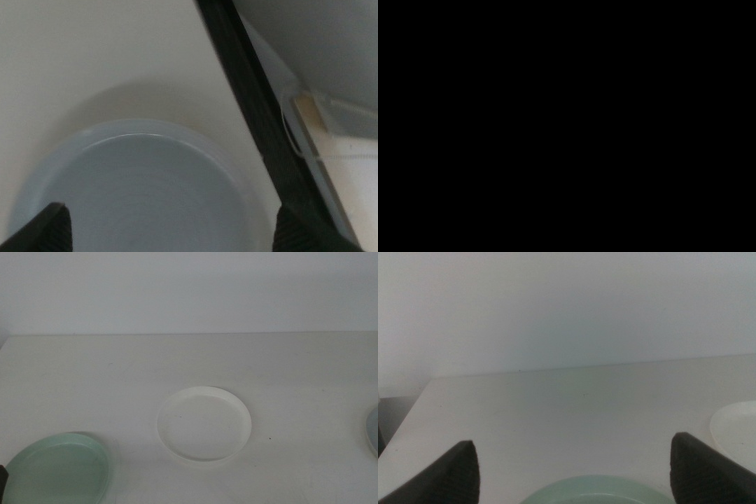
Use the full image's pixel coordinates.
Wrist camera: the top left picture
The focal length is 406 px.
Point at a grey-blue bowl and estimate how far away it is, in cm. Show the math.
Position in the image: (142, 196)
Opposite edges: (15, 202), (262, 202)
Size in pixels = 262 - 15 = 247 px
Actual size ≈ 17.8 cm
Distance = focal length · actual size / size in pixels = 406 · 17.8 / 247 = 29.3 cm
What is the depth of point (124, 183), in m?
0.294
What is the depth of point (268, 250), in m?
0.287
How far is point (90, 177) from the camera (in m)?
0.296
